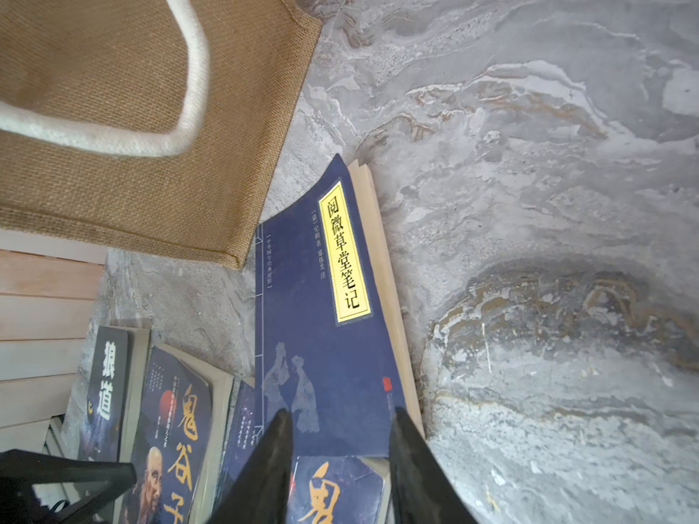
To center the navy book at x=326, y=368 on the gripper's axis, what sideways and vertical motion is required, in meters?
Left: 0.014 m; down: 0.068 m.

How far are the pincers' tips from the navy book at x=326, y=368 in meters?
Around 0.113 m.

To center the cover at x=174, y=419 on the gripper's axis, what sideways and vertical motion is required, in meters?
Left: 0.178 m; down: 0.189 m.

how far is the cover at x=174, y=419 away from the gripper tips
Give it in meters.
Around 0.295 m.

